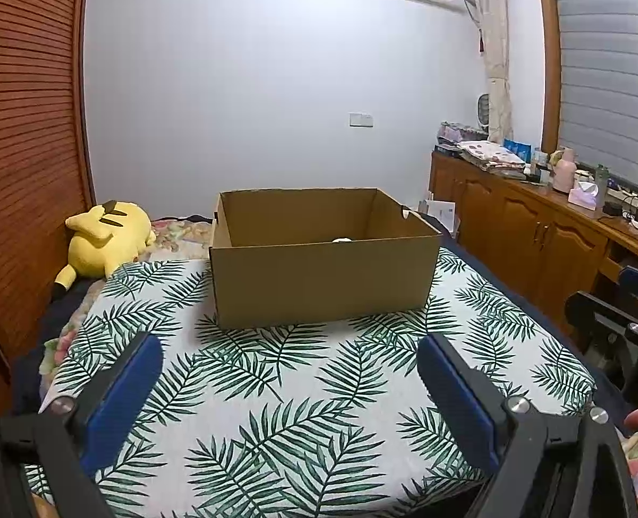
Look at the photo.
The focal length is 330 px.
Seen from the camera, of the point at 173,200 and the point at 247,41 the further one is the point at 173,200.
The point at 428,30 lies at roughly 6 feet from the camera.
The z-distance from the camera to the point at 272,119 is 7 feet.
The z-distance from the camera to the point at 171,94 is 6 feet.
